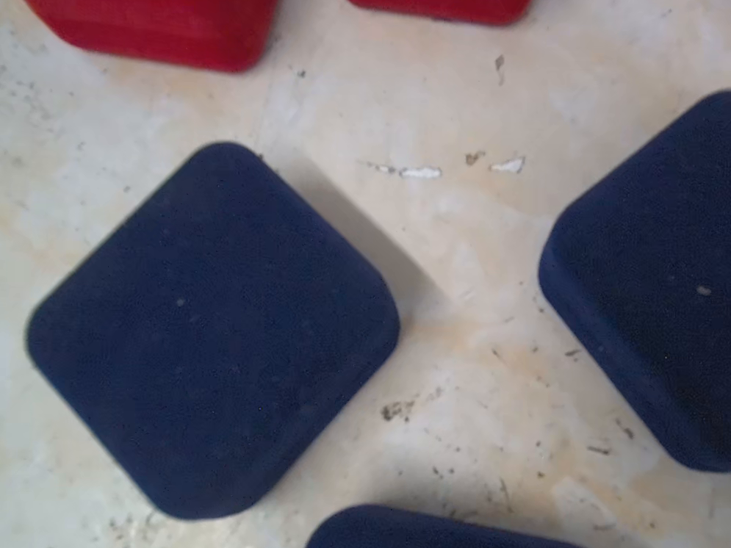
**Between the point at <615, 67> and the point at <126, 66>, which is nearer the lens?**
The point at <615, 67>

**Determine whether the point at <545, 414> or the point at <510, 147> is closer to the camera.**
The point at <545, 414>

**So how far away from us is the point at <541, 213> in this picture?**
0.115 metres

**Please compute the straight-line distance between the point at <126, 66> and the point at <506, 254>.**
0.110 metres

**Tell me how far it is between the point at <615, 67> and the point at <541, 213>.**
0.042 metres

